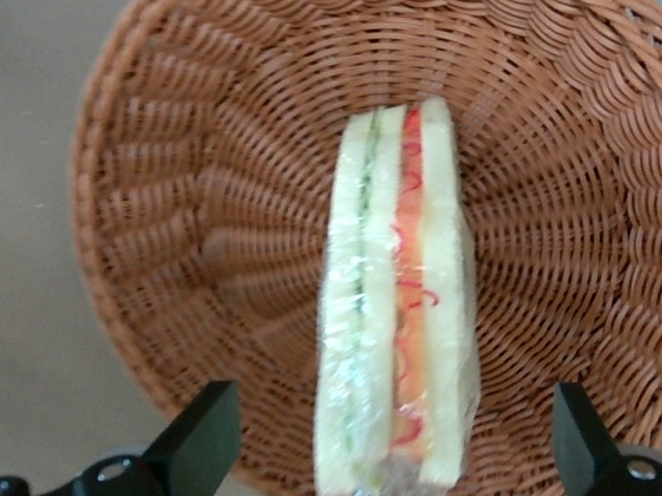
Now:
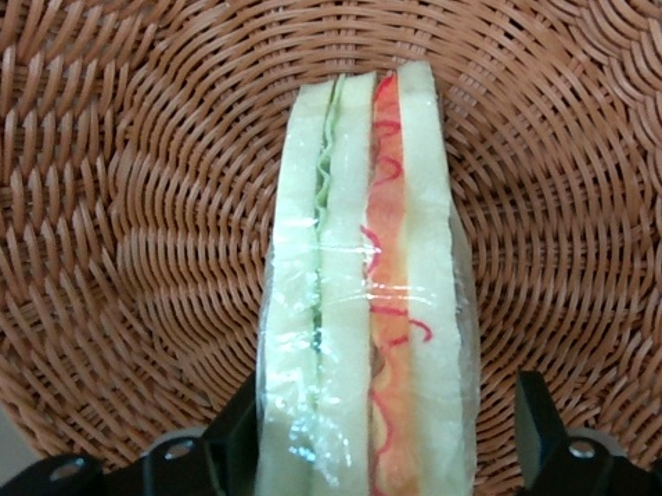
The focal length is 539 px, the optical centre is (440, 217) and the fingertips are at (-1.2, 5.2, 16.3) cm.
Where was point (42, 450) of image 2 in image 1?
[156, 403]
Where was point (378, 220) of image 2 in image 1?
[403, 219]
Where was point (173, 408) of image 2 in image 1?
[250, 371]
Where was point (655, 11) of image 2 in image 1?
[613, 56]
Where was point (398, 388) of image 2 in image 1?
[413, 336]
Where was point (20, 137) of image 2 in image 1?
[137, 162]
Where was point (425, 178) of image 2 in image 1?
[438, 188]
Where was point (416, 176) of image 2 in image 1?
[431, 187]
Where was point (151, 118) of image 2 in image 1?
[231, 142]
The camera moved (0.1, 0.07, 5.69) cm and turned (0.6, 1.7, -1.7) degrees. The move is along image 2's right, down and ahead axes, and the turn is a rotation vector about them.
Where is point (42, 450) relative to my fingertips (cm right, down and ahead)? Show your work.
In image 1: (156, 403)
Lens distortion: small
Corrected for the turn = (156, 403) rotated by (-0.6, -1.7, 1.7) degrees = (129, 404)
Disparity in x = 129 - 42 = 87 px
Pixels from centre = 129 - 440 = -311 px
Depth = (focal length * move right - pixels from centre * move ahead) / disparity = (539 * 0.1 - (-311) * 5.69) / 87 = (53.9 - (-1769.59)) / 87 = 1823.49 / 87 = 21.0 cm
Right of the camera = (x - centre x) * depth / focal length = (42 - 440) * 21.0 / 539 = -15.5 cm
Down from the camera = (y - centre y) * depth / focal length = (450 - 217) * 21.0 / 539 = 9.1 cm
Offset = (right, down, depth) - fingertips = (-15.5, 9.1, 21.0) - (-1.2, 5.2, 16.3) = (-14.3, 3.9, 4.7) cm
Would closing now pinch that exact spot? no
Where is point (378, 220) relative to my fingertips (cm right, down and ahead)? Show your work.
In image 1: (403, 219)
Lens distortion: small
Corrected for the turn = (403, 219) rotated by (-0.6, -1.7, 1.7) degrees = (387, 223)
Disparity in x = 387 - 378 = 9 px, too small to triangulate
Depth by eye ~ 14.6 cm
Right of the camera = (x - centre x) * depth / focal length = (378 - 440) * 14.6 / 539 = -1.7 cm
Down from the camera = (y - centre y) * depth / focal length = (220 - 217) * 14.6 / 539 = 0.1 cm
Offset = (right, down, depth) - fingertips = (-1.7, 0.1, 14.6) - (-1.2, 5.2, 16.3) = (-0.5, -5.1, -1.7) cm
Would closing now pinch that exact spot? no
